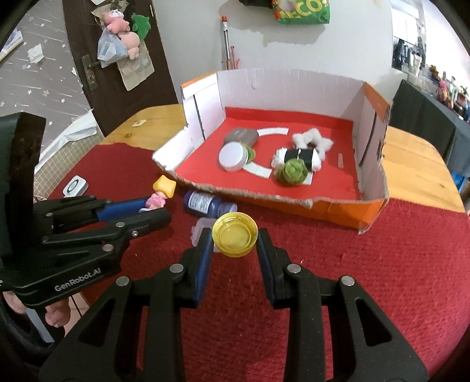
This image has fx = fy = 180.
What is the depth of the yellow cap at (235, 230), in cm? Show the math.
Real size ~ 3.1 cm
Endpoints: (235, 212), (235, 257)
Apparent size = 257 - 212 = 45 px
Distance from the camera = focal length * real size / apparent size = 180 * 3.1 / 45 = 12.4 cm
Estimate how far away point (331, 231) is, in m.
0.17
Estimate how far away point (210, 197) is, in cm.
19.2
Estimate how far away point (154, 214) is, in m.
0.13
